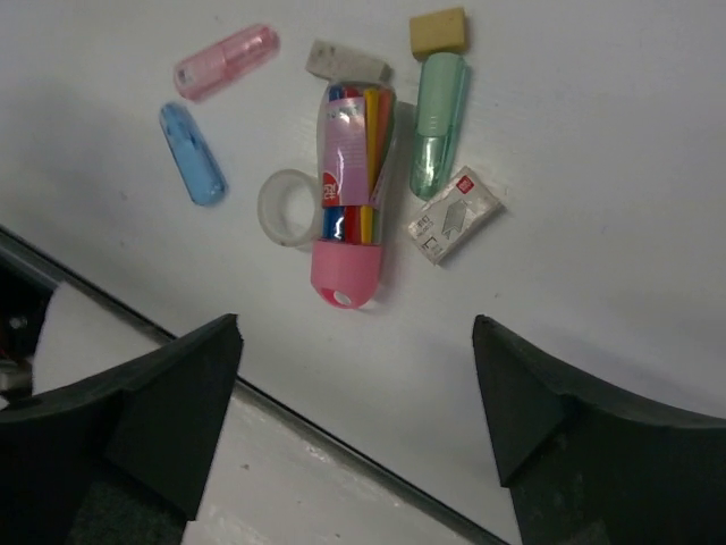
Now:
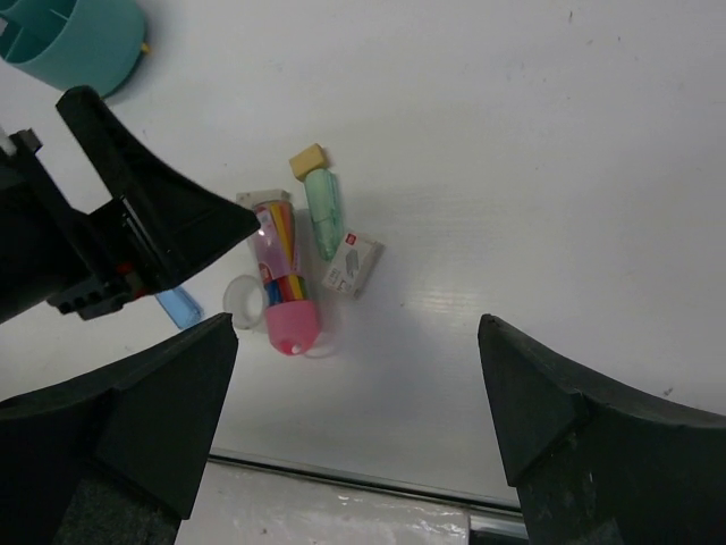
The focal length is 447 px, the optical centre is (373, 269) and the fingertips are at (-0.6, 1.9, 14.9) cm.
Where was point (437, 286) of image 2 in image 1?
[551, 287]
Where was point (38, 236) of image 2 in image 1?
out of view
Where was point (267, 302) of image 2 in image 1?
[320, 225]
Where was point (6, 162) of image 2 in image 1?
out of view
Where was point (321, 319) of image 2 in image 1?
[384, 269]
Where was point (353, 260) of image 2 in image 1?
[456, 215]
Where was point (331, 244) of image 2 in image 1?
[433, 177]
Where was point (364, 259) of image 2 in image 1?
[473, 222]
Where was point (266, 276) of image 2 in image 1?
[330, 195]
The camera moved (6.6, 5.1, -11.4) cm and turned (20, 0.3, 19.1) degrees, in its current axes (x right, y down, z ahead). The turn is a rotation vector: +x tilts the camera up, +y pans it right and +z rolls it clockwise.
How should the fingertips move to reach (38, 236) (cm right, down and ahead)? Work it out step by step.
Same point in image 1: out of view, so can't triangulate
Estimated depth ≈ 20.3 cm
Right of the camera ≈ -15.5 cm
Down from the camera ≈ -1.5 cm
From the fingertips = (right, down, depth) - fingertips = (-15.5, -1.5, 20.3) - (-0.6, 1.9, 14.9) = (-14.9, -3.4, 5.4) cm
Between the fingers? no
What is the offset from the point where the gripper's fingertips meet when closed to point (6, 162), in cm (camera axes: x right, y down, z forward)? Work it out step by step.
Same point in image 1: out of view, so can't triangulate
Estimated depth ≈ 19.6 cm
Right of the camera ≈ -16.3 cm
Down from the camera ≈ -4.7 cm
From the fingertips = (right, down, depth) - fingertips = (-16.3, -4.7, 19.6) - (-0.6, 1.9, 14.9) = (-15.7, -6.6, 4.7) cm
Between the fingers? no
